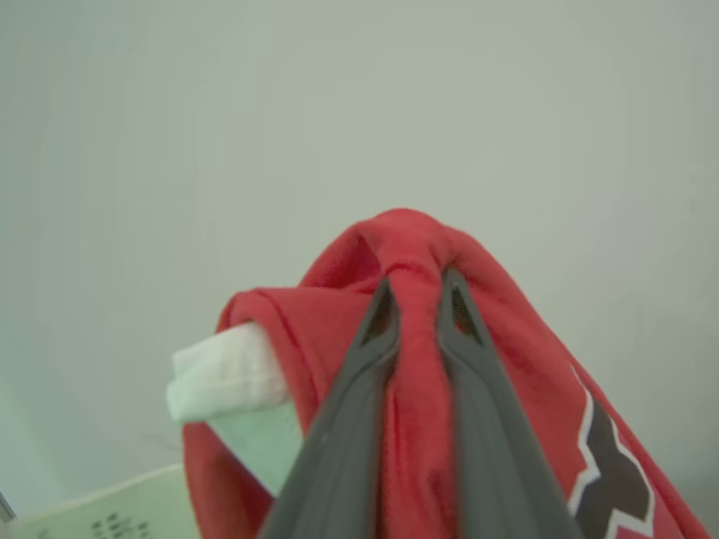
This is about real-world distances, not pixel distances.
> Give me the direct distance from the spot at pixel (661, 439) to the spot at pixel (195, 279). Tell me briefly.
They're about 55.8 centimeters apart.
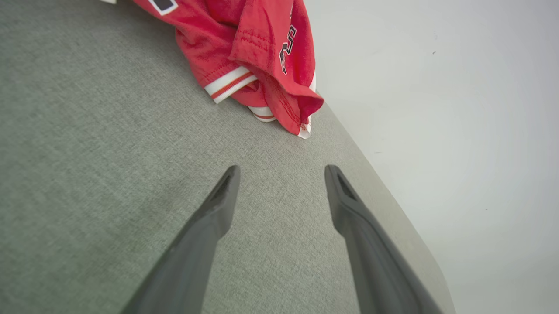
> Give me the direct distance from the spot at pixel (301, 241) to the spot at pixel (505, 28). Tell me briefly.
They're about 62.8 centimeters apart.
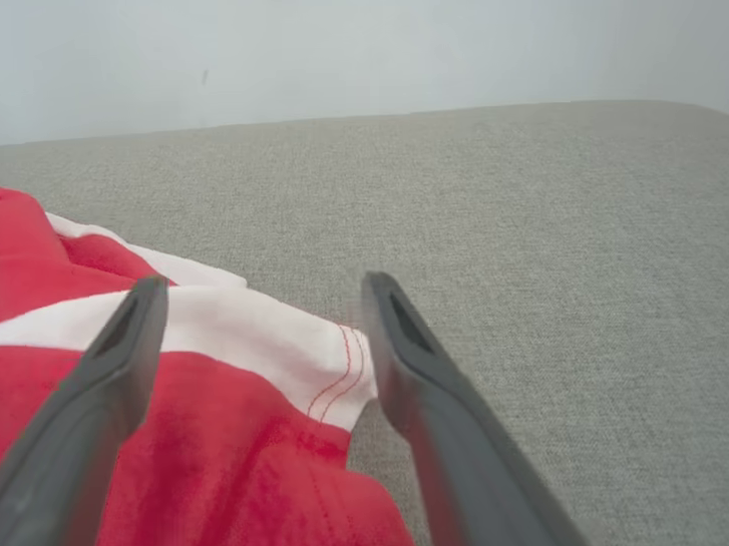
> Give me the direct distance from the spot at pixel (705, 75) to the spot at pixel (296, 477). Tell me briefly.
They're about 59.4 centimeters apart.
